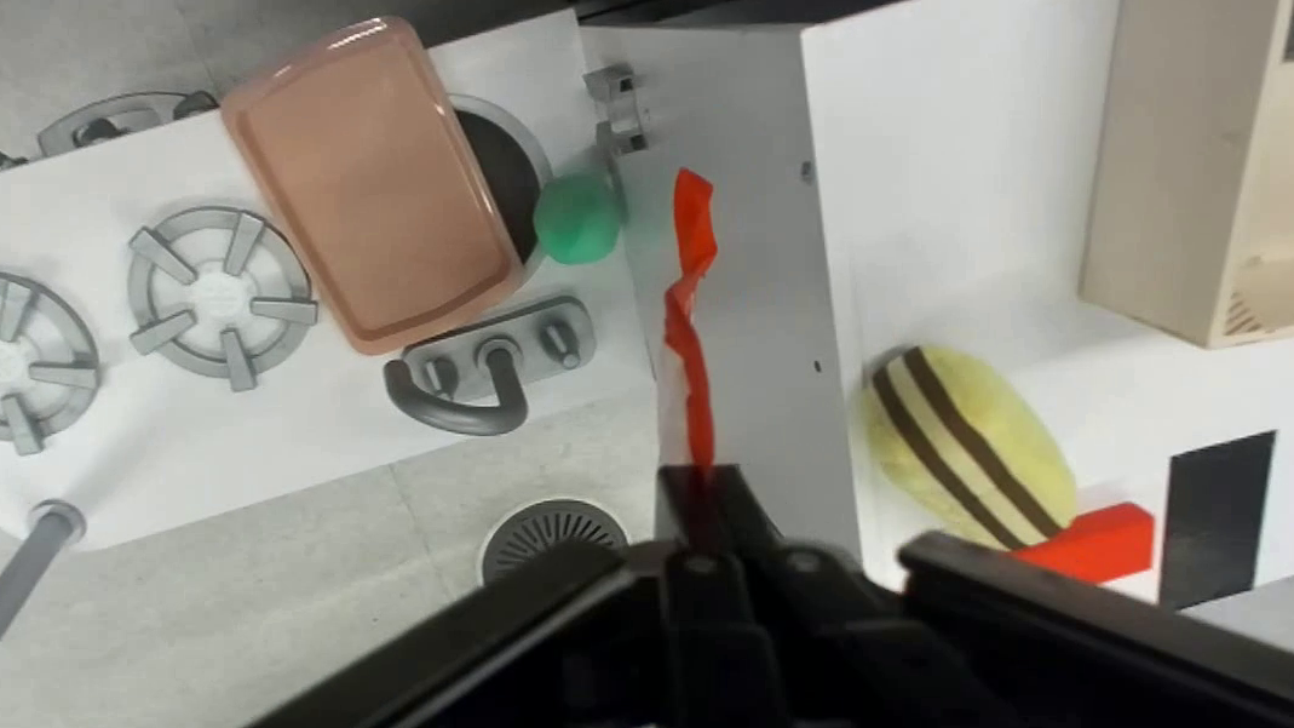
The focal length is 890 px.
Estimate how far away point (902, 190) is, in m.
0.31
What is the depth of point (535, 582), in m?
0.12
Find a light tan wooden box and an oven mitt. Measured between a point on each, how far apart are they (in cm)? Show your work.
Light tan wooden box: at (1207, 240), depth: about 28.3 cm
Oven mitt: at (965, 450), depth: about 30.5 cm
Difference across the image: about 9.4 cm
Depth difference = 30.5 - 28.3 = 2.2 cm
Total distance = sqrt(difference across the image^2 + depth difference^2) = sqrt(9.4^2 + 2.2^2) = 9.7 cm
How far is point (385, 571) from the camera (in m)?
1.33
